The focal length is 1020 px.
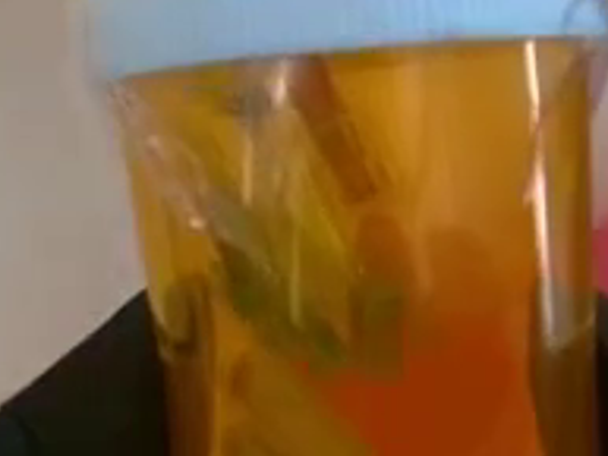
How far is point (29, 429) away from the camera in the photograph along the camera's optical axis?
0.239 ft

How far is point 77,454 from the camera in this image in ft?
0.229

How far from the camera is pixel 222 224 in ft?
0.247

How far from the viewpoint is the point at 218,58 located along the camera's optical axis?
0.236ft

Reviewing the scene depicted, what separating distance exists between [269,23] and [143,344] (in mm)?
34

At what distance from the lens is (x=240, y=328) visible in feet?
0.247

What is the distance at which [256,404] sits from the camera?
7.5 centimetres

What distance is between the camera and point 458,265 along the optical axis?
0.074 meters

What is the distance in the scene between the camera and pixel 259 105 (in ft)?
0.235

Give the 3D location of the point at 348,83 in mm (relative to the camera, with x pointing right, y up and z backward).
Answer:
(3, 10, -70)

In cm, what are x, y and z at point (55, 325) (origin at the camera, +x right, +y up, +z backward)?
(-6.1, -2.3, -24.7)

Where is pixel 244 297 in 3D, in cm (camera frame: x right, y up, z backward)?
(-0.4, -0.5, -7.5)

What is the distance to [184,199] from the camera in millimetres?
77
